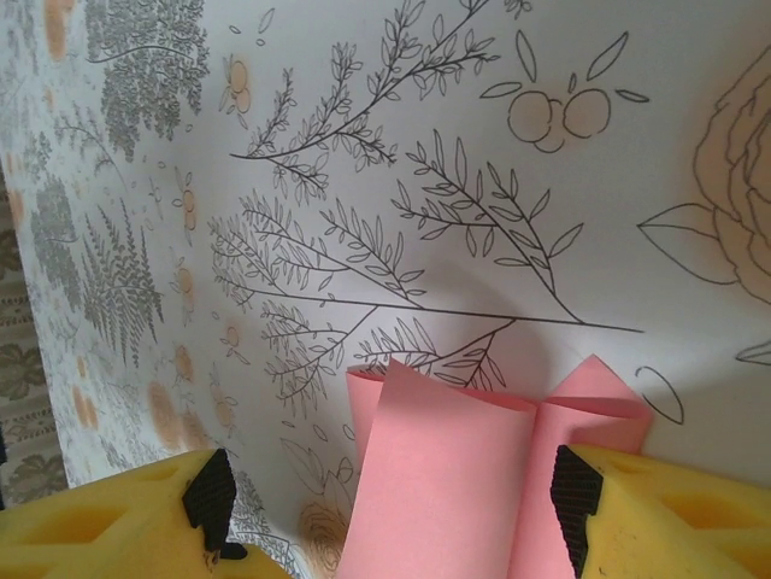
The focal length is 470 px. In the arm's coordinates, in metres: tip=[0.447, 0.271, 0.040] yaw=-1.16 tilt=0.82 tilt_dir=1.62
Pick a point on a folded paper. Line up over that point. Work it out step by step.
Folded paper: at (452, 483)
Going straight down, the gripper lands at: (422, 452)
Error right in the image: about 0.006 m
Error up in the image: about -0.006 m
Image right, in the arm's axes = (cos(yaw), sin(yaw)) = (cos(-1.16), sin(-1.16)) = (0.399, -0.917)
Image up, in the arm's axes = (-sin(yaw), cos(yaw)) = (0.917, 0.399)
Move = error right * image right + error up * image up = 0.006 * (0.399, -0.917) + (-0.006) * (0.917, 0.399) = (-0.003, -0.008) m
New position = tip + move = (0.447, 0.271) + (-0.003, -0.008) = (0.444, 0.263) m
Distance to move = sqrt((-0.003)^2 + (-0.008)^2) = 0.009 m
Lined up already (within 0.02 m)? 0.009 < 0.02, so yes
